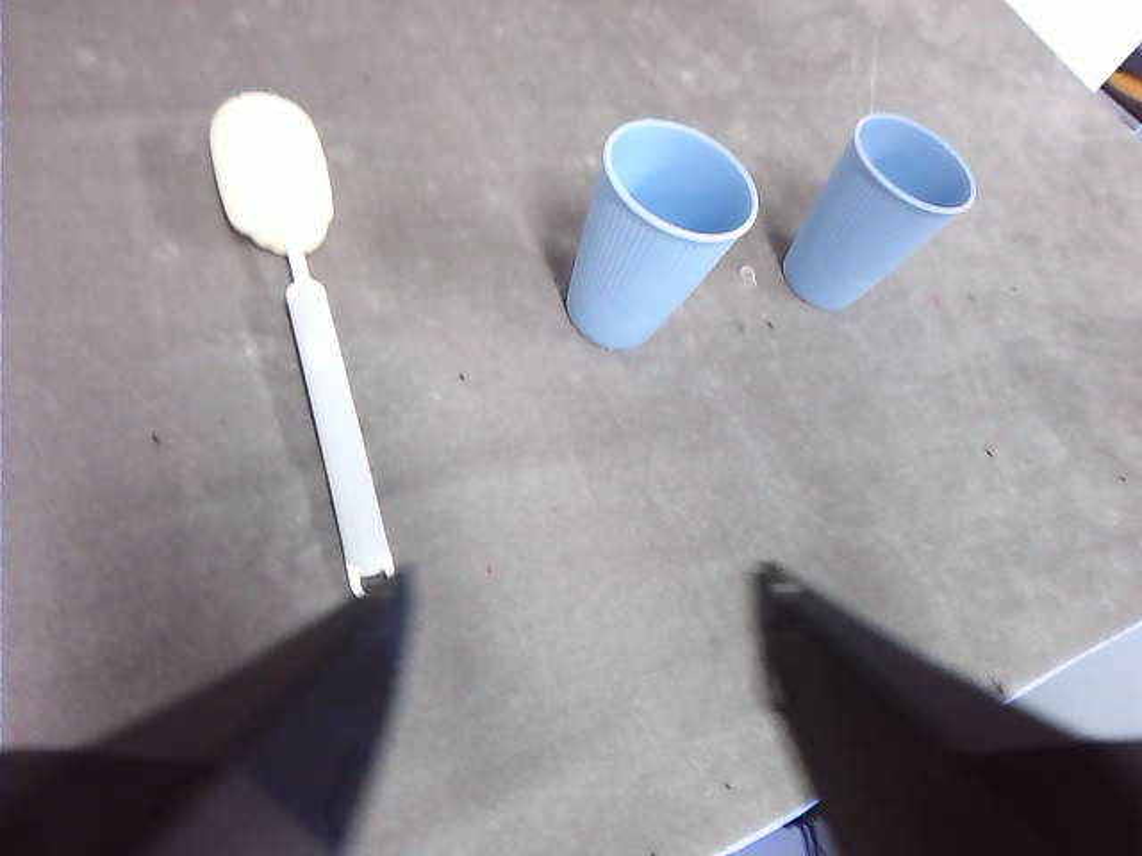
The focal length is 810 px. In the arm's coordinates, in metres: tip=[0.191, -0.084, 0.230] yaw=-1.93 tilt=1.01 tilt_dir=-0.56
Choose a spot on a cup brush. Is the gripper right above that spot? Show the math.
Cup brush: pixel (329, 402)
Going straight down, the gripper lands at: (407, 832)
Error right in the image ≈ -0.061 m
Error up in the image ≈ 0.173 m
Image right, in the arm's axes = (cos(yaw), sin(yaw)) = (cos(-1.93), sin(-1.93)) = (-0.352, -0.936)
Image up, in the arm's axes = (-sin(yaw), cos(yaw)) = (0.936, -0.352)
Move = error right × image right + error up × image up = -0.061 × (-0.352, -0.936) + 0.173 × (0.936, -0.352) = (0.183, -0.004) m
Target = tip + move = (0.191, -0.084) + (0.183, -0.004) = (0.374, -0.088) m
Length of the move = √(0.183² + (-0.004)²) = 0.183 m
Lined up (within 0.02 m)? 0.183 ≥ 0.02, so no
